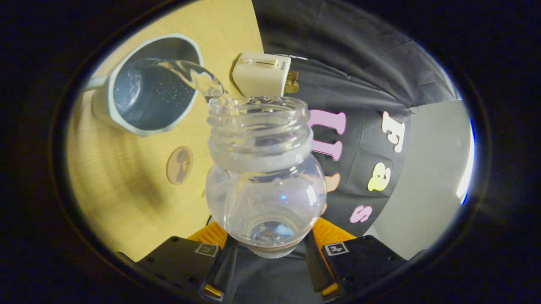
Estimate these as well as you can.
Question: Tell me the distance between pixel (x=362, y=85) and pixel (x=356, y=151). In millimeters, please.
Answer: About 575 mm.

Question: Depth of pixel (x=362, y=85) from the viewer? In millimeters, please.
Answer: About 732 mm.

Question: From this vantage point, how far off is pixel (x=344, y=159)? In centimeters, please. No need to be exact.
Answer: About 80 cm.

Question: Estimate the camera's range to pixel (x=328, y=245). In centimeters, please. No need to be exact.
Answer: About 7 cm.

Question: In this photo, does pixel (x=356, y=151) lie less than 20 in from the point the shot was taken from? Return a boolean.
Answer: False

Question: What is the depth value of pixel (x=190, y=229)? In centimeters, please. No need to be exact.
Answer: About 29 cm.

